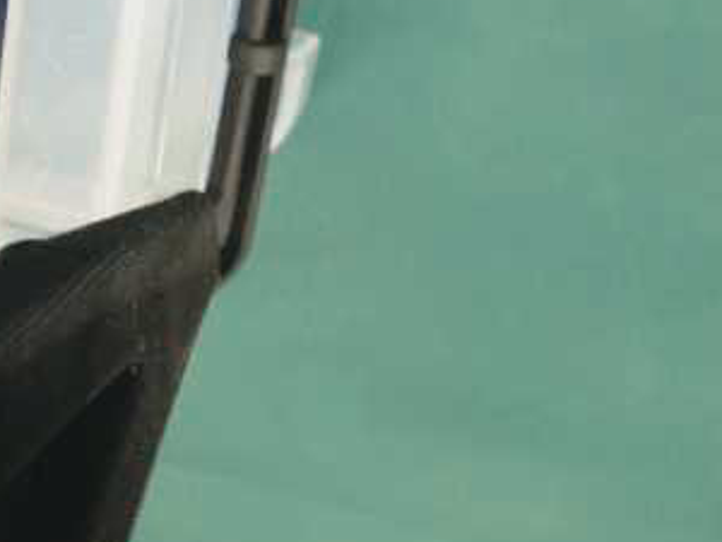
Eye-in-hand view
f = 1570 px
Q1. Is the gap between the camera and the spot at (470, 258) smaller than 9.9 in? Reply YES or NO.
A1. NO

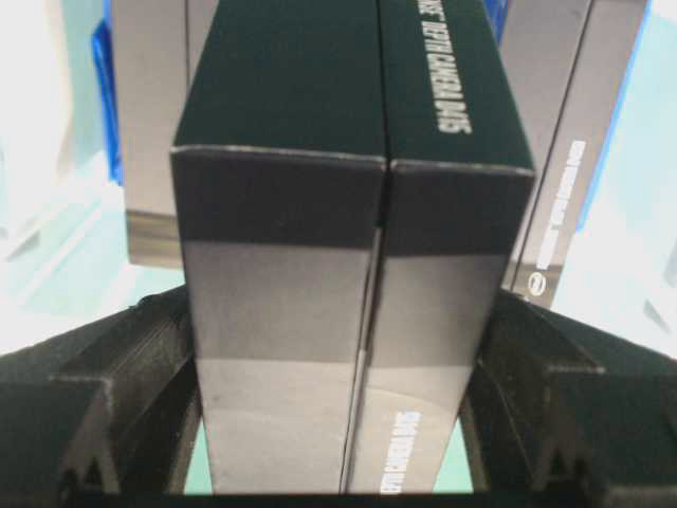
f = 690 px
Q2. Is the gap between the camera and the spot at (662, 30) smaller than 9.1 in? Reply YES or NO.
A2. NO

